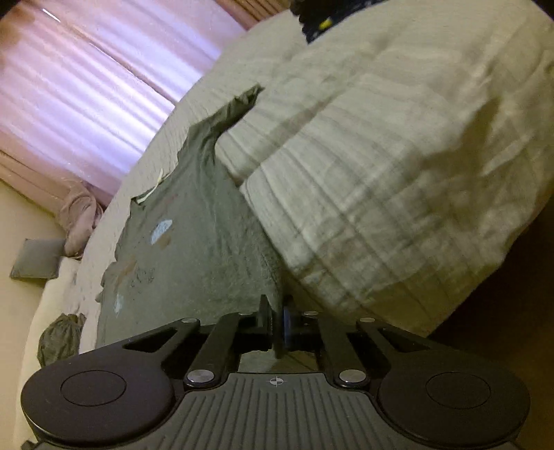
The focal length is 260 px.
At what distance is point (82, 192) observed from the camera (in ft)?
5.296

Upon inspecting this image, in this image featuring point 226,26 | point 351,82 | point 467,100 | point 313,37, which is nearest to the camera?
point 467,100

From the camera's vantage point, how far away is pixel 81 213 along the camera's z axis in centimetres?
160.1

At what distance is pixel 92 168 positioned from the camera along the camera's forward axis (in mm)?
1626

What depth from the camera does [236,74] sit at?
64.1cm

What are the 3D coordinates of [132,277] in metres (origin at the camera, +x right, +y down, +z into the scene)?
(-0.240, 0.061, 0.370)

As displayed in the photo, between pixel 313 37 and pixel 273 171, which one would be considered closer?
pixel 273 171

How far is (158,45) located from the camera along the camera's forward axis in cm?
131.8

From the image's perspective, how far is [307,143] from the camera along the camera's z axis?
0.199 m

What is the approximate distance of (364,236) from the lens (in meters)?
0.147

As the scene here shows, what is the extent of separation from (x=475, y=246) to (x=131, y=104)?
2.108m

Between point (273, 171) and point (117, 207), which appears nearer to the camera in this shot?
point (273, 171)

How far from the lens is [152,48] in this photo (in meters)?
1.315

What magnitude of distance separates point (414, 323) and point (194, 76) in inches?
80.57

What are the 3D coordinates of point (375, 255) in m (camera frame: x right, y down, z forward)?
(0.057, 0.009, 0.146)

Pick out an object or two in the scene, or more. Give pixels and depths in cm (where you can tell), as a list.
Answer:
- small grey cushion [35, 258]
- striped blanket [398, 173]: 14.1 cm
- T-shirt [194, 242]: 25.2 cm
- pink curtain [87, 76]: 121.0 cm

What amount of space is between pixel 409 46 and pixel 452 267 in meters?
0.208

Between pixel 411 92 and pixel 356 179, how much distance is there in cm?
8.8
